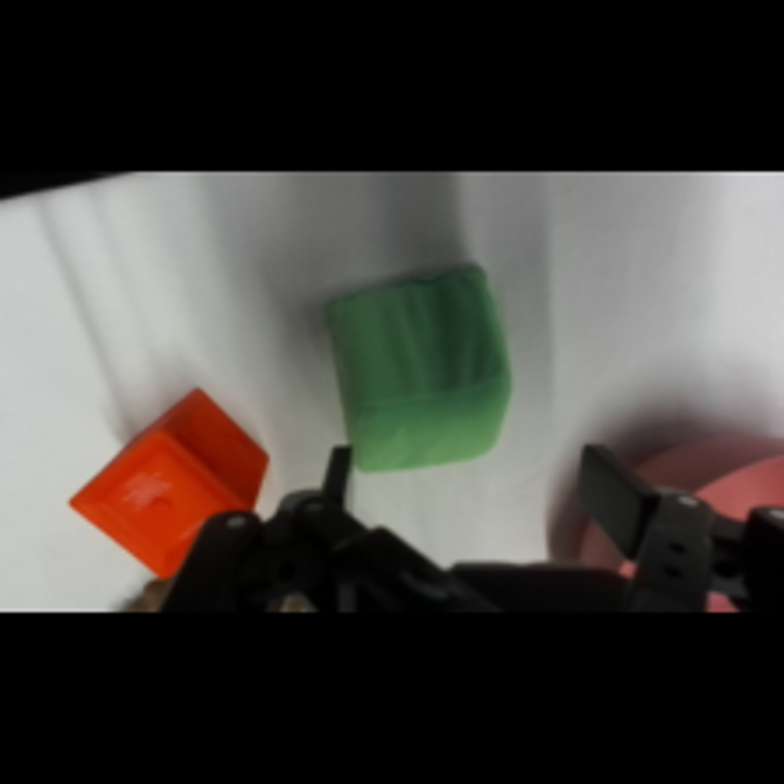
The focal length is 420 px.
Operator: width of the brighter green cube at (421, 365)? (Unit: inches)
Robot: 3.0in
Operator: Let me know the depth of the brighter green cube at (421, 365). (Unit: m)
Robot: The brighter green cube at (421, 365) sits about 0.187m away.
